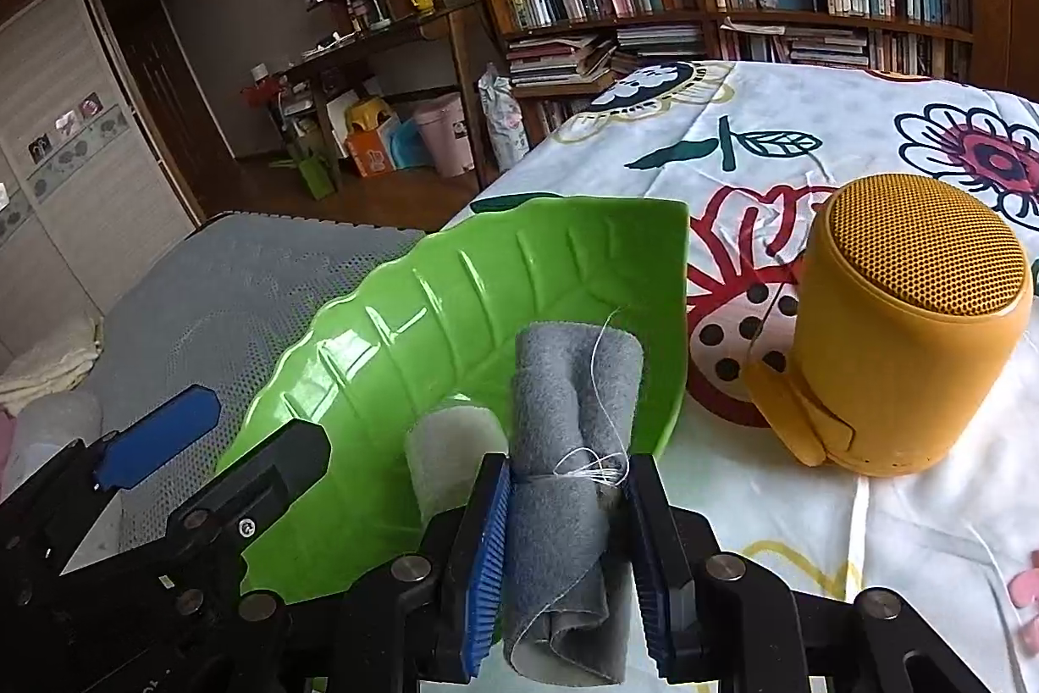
Thinking about the green leaf-shaped dish near column 430, row 327, would the yellow speaker need to go farther away from the camera or closer to the camera to end up in the same spot? farther
Is the grey cloth near column 576, row 380 less than 0.5 inches wide from edge to edge? Answer yes or no. no
State which way the yellow speaker must move sideways for it to be horizontally centred in the photo. left
From where the camera sits, is the grey cloth near column 576, row 380 closer or farther than the green leaf-shaped dish near column 430, row 327? closer
